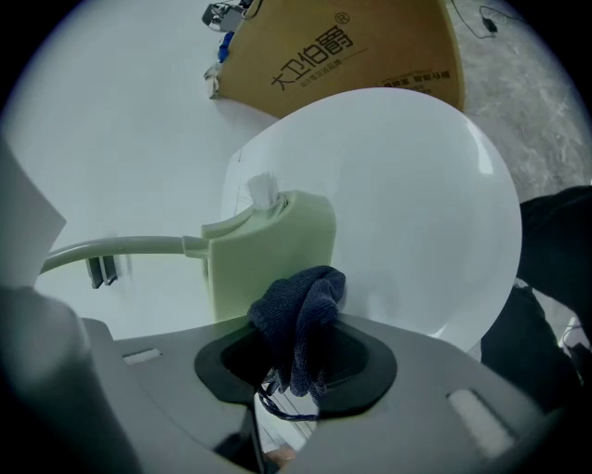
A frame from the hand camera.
[request] how far away is the pale green plastic toilet brush located at 269,256 from the camera in this shot
A rough figure will do. Don't use digits.
[reply] Eleven centimetres
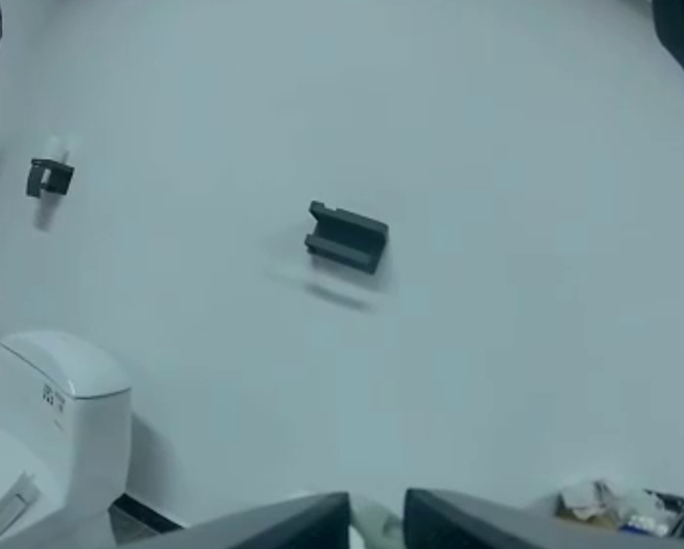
[request] how far away is pixel 152,451 from the camera in this shot
A rough figure will do. Don't use digits.
[reply] Seventy-three centimetres
